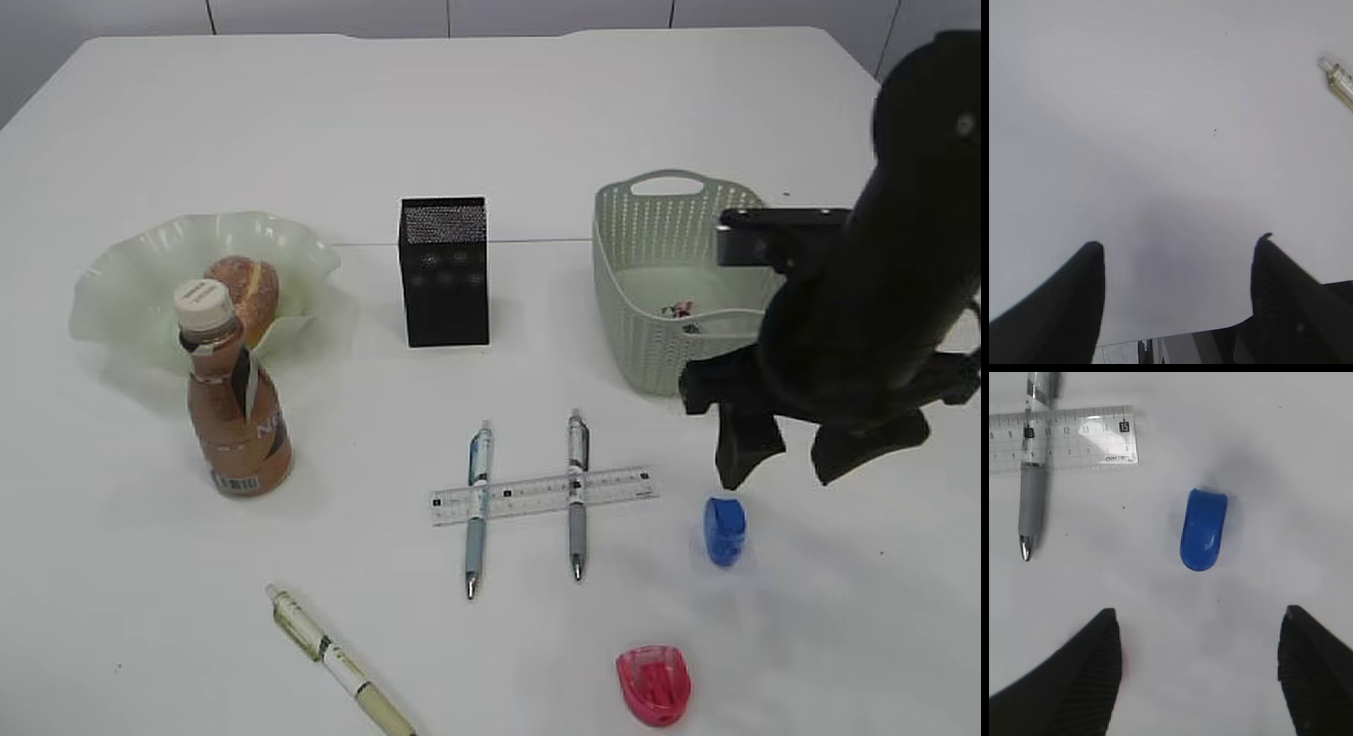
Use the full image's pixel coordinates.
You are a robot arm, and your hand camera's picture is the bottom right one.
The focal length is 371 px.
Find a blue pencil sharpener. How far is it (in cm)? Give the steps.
Location: (1203, 531)
Edge pixels: (1195, 571), (1209, 491)
Span in the image = sqrt((1209 - 1195)**2 + (571 - 491)**2) = 81 px
Physical span ~ 4.0 cm
Depth = focal length * physical span / span in the image = 371 * 4.0 / 81 = 18.3 cm
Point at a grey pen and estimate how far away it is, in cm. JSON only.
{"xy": [1034, 486], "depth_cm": 20.1}
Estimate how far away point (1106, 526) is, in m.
0.215
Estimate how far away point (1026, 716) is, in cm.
6.5
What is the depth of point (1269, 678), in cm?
23.1
